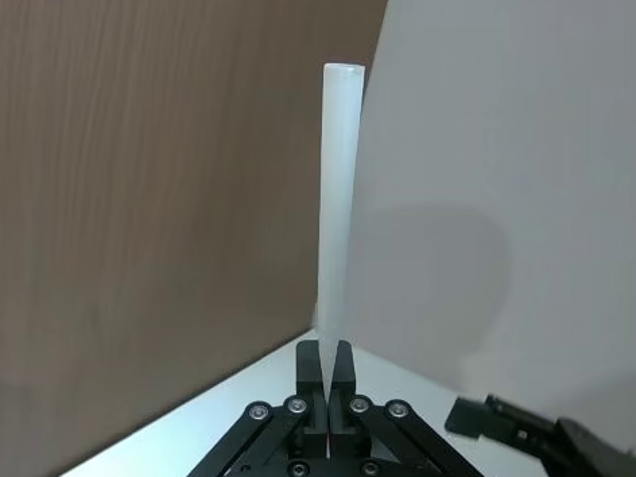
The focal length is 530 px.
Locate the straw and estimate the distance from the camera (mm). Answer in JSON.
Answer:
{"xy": [338, 198], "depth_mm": 147}

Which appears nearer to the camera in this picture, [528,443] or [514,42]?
[528,443]

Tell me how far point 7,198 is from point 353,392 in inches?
11.23

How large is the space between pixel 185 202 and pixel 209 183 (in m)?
0.034

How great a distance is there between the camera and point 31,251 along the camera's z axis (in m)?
0.366

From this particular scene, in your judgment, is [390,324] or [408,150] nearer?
[408,150]

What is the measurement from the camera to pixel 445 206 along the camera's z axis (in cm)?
72.5

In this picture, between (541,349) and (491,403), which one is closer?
(491,403)

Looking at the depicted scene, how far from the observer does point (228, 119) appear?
0.505 metres

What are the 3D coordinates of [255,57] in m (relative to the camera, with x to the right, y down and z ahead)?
(-0.061, -0.175, 0.511)

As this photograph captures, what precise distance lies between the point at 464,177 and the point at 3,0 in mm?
555

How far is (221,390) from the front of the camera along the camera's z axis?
648mm

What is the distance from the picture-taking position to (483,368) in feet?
2.433

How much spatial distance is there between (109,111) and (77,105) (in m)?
0.028

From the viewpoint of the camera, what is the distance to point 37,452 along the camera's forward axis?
0.432 metres

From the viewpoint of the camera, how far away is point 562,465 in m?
0.265

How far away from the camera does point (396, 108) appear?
2.404 feet

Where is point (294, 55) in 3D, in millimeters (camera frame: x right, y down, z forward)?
(-26, -196, 568)
